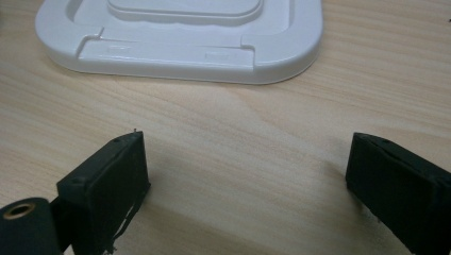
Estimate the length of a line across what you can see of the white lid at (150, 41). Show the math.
Physical size ~ 14.8 cm
Edges: (43, 41), (319, 41)
Size in pixels = 319 - 43 = 276 px
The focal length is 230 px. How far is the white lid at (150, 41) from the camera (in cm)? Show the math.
Distance from the camera = focal length * physical size / size in pixels = 230 * 14.8 / 276 = 12.3 cm
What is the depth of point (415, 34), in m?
0.14
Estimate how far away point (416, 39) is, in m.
0.14
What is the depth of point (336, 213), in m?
0.09
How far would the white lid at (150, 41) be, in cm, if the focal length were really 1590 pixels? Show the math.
Distance from the camera = focal length * physical size / size in pixels = 1590 * 14.8 / 276 = 85.3 cm
